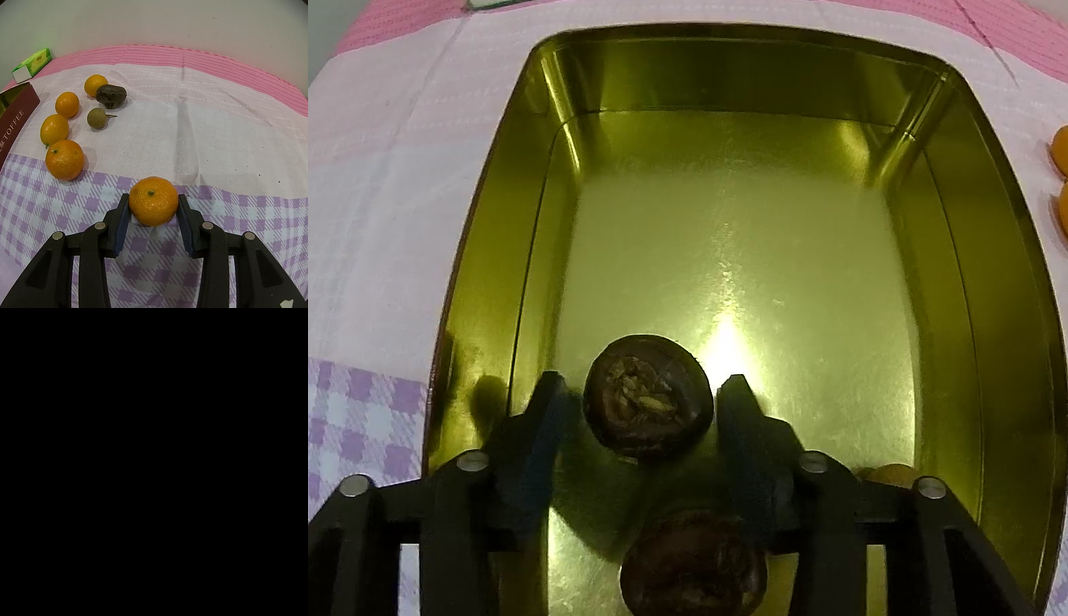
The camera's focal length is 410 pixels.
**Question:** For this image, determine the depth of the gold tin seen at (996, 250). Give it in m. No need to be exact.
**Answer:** 0.12 meters

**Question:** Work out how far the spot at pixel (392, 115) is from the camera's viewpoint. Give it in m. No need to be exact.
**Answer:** 0.17 meters

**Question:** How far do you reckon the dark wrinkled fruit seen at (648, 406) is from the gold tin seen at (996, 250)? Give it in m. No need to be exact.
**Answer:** 0.13 meters

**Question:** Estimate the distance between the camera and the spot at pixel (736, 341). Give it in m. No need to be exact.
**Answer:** 0.14 meters

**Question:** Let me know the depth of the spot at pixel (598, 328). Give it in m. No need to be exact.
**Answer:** 0.14 meters

